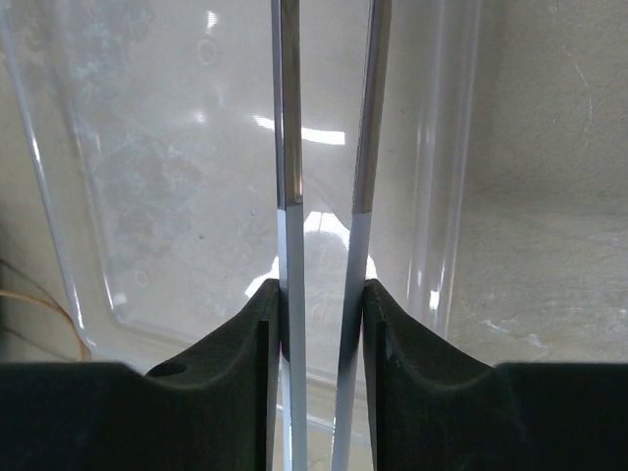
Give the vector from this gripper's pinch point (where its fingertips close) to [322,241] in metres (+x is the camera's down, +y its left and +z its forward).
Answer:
(-0.015, -0.001, 0.061)

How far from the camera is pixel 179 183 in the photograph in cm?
23.7

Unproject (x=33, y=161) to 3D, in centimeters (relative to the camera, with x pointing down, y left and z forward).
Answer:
(-4.9, 18.6, 28.5)

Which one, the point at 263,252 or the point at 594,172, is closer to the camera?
the point at 594,172

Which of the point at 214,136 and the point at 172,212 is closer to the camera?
the point at 214,136

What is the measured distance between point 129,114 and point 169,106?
0.030 meters

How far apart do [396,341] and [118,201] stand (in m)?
0.227

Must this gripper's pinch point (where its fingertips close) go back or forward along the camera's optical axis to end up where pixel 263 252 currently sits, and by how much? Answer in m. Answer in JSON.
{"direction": "forward", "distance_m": 0.079}

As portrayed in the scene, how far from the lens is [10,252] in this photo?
13.26 inches

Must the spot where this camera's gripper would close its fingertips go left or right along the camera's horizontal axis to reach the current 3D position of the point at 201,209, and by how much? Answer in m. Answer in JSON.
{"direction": "left", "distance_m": 0.065}

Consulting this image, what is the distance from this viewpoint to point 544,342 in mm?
179

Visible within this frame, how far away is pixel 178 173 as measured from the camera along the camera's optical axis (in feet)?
0.770

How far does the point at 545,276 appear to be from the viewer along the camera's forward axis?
0.170 metres

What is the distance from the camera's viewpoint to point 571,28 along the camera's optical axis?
139 millimetres

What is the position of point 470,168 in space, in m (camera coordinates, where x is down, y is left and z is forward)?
(-0.027, -0.063, 0.168)

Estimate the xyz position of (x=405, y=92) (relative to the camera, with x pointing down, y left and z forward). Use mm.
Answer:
(-57, -37, 169)

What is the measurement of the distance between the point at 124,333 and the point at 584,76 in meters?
0.311

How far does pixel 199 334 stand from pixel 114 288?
0.073m

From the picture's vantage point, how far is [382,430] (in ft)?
0.278

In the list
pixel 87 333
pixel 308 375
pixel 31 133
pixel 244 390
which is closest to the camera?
pixel 244 390

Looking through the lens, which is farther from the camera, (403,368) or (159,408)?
(403,368)

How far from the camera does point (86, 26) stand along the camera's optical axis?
0.747ft

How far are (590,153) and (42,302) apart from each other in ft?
1.240

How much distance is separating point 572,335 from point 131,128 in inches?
9.53

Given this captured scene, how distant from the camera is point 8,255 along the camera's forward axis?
0.340 metres

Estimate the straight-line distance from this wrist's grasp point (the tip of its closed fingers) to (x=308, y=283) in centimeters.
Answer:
7.3

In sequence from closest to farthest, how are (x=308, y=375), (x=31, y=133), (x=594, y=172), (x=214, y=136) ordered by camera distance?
1. (x=594, y=172)
2. (x=214, y=136)
3. (x=308, y=375)
4. (x=31, y=133)
